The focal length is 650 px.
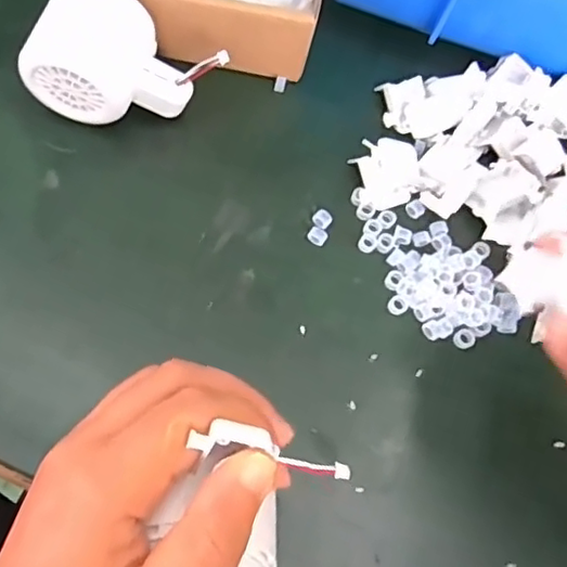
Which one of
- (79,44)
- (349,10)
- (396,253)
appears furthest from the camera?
(349,10)

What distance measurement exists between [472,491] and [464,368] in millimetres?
54

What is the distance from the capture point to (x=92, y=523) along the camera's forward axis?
205 mm

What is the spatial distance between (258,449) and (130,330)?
0.114 meters

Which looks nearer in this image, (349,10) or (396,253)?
(396,253)

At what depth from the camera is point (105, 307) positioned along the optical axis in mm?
311

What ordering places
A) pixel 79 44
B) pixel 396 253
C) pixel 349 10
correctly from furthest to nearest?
pixel 349 10, pixel 396 253, pixel 79 44

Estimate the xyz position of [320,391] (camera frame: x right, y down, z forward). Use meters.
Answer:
(0.016, 0.049, 0.313)

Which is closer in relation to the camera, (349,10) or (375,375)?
(375,375)

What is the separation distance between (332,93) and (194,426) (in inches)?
8.73

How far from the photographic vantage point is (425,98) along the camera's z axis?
36.0 centimetres

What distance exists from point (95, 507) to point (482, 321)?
20.3 cm

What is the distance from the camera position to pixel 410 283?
0.332 meters

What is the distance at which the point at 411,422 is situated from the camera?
31.4 cm

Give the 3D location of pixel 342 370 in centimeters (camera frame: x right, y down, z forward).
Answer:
(2.7, 4.0, 31.7)

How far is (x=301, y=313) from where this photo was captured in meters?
0.323

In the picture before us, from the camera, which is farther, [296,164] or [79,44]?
[296,164]

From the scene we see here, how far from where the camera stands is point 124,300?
1.028 feet

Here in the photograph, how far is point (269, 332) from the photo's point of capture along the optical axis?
1.047ft

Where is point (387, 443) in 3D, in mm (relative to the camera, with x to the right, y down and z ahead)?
(46, 71, 308)

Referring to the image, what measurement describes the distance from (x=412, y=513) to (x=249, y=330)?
0.105 metres

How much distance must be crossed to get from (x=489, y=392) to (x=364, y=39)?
20.7 cm

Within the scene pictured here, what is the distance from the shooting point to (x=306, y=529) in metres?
0.293
